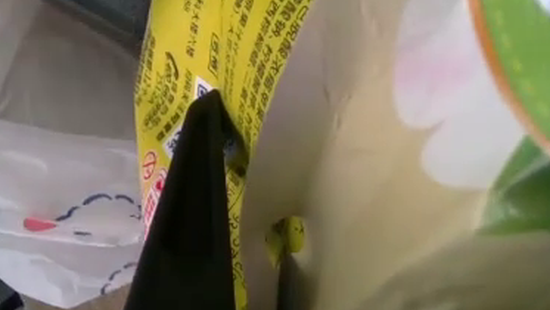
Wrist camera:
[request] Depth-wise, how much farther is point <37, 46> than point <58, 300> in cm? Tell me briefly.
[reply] Approximately 4.4 centimeters.
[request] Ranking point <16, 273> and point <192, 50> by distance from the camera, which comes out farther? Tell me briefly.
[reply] Point <16, 273> is deeper.
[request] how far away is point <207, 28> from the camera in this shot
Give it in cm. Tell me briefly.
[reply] 12.6 centimeters.
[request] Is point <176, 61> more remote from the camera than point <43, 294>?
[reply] No
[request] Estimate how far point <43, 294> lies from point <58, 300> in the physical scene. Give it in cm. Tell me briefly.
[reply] Close to 0.7 centimeters.
